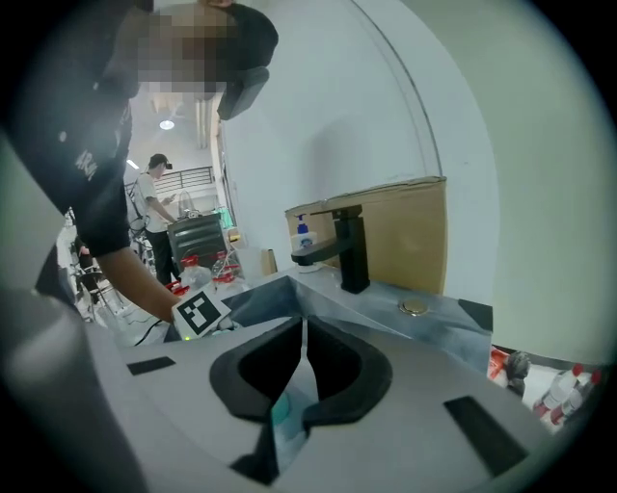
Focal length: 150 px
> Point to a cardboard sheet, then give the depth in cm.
(x=404, y=231), 26 centimeters
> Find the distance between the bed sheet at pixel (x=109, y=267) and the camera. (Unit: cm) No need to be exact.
I can't spot any bed sheet.
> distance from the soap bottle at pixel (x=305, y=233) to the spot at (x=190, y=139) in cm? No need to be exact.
My estimate is 659 centimeters.
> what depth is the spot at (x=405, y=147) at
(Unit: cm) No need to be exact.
It's roughly 23 centimeters from the lens.
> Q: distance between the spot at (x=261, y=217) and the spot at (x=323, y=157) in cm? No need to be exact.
Somewhere around 77 centimeters.
